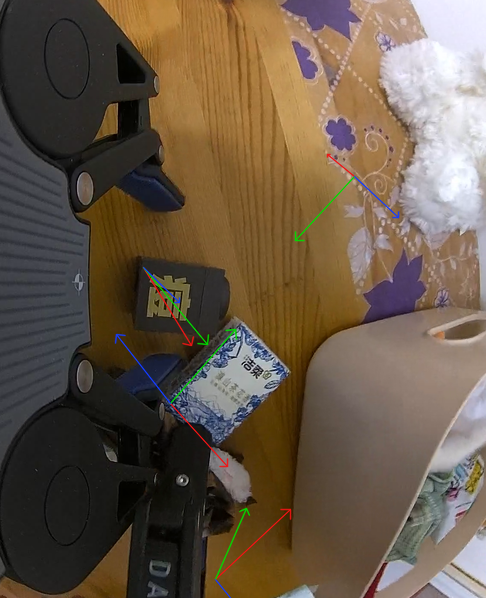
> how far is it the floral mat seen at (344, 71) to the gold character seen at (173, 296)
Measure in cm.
20.7 centimeters.
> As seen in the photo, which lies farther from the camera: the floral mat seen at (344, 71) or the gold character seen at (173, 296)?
The floral mat.
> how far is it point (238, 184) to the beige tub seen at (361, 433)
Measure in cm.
15.0 centimeters.
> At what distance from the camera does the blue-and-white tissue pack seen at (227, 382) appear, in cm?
16.9 centimeters.
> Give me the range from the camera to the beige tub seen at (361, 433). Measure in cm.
14.1 centimeters.
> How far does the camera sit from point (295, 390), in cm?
21.4 centimeters.
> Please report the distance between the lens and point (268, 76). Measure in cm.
16.8 centimeters.
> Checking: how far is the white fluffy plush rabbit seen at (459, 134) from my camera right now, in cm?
16.1 centimeters.
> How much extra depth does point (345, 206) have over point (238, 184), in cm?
2.9 centimeters.
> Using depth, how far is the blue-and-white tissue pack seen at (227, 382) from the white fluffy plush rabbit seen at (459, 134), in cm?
22.4 centimeters.
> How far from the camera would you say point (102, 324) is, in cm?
16.1 centimeters.
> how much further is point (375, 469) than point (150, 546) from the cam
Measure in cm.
5.0 centimeters.
